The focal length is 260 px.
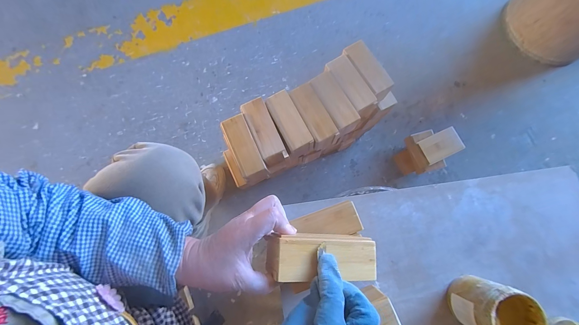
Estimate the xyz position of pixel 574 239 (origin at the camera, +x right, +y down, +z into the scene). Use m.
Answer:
(0.528, 0.143, 0.480)

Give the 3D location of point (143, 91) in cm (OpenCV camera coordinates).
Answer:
(-53.6, -26.2, 95.0)

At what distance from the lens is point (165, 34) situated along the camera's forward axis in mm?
1031

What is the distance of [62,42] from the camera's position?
3.290 ft

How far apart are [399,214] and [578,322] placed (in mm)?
340

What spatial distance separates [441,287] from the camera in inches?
17.99

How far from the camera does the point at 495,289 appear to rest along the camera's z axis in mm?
383

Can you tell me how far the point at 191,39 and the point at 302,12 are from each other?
44.6cm

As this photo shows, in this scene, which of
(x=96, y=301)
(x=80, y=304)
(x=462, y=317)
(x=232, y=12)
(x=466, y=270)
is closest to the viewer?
(x=80, y=304)

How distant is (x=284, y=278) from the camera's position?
290mm

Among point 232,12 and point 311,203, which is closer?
point 311,203

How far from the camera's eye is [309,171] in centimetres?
88.5

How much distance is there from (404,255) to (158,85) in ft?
3.121

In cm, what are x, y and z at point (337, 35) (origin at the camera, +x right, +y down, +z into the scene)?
(18.6, -49.1, 99.7)

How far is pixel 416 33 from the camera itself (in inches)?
40.13

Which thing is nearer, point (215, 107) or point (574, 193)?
point (574, 193)

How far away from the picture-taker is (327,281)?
26.9cm

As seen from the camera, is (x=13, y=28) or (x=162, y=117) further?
(x=13, y=28)

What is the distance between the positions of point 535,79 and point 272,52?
100.4 centimetres

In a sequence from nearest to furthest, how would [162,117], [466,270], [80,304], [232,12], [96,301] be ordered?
[80,304]
[96,301]
[466,270]
[162,117]
[232,12]

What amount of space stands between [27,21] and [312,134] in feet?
4.268

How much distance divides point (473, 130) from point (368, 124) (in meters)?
0.467

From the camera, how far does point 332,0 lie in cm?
103.7
